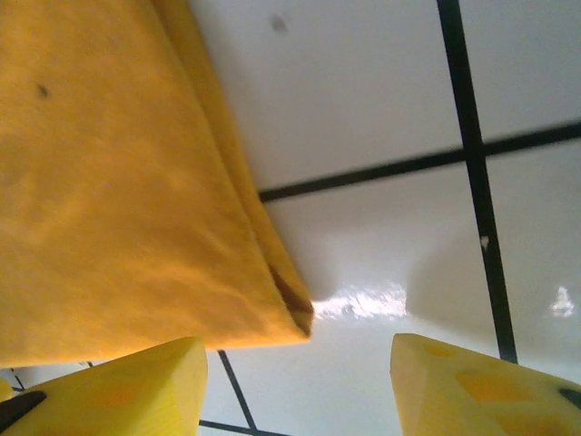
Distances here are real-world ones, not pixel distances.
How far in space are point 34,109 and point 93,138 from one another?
0.094 ft

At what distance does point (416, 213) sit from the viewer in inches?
3.58

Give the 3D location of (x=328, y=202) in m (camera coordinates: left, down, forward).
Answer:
(-0.011, -0.005, 0.100)

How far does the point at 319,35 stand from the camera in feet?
0.280

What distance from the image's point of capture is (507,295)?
8.9cm

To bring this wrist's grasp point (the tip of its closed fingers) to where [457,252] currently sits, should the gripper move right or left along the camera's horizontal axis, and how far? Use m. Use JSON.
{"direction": "right", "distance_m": 0.040}

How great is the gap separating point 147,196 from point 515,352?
0.119 m

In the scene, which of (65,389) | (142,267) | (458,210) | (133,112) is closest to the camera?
(65,389)

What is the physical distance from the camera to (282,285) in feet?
0.370

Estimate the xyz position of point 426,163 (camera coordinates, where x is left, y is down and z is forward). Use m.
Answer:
(-0.033, -0.014, 0.086)

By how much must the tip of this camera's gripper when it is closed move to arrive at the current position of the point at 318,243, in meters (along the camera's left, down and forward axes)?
(-0.006, -0.028, 0.012)

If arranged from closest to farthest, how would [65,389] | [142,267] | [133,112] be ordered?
[65,389] → [133,112] → [142,267]

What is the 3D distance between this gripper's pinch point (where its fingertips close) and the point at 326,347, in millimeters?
29

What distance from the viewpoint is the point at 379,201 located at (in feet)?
0.308

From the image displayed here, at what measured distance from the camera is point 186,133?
105 mm

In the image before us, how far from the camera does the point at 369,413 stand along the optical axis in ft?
0.402

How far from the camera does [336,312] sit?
113 mm

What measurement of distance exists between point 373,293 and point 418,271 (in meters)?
0.015

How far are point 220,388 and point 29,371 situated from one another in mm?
167

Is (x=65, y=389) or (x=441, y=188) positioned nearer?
(x=65, y=389)

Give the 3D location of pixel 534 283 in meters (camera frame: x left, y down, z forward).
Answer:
(-0.058, 0.015, 0.085)

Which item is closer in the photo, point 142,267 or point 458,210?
point 458,210

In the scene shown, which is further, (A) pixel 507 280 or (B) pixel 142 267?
(B) pixel 142 267

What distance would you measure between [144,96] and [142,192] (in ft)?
0.104

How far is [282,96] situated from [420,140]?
0.037 metres

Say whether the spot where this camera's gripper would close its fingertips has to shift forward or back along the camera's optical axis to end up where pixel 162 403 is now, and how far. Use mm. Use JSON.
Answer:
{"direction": "back", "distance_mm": 28}

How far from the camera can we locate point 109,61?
10.8 centimetres
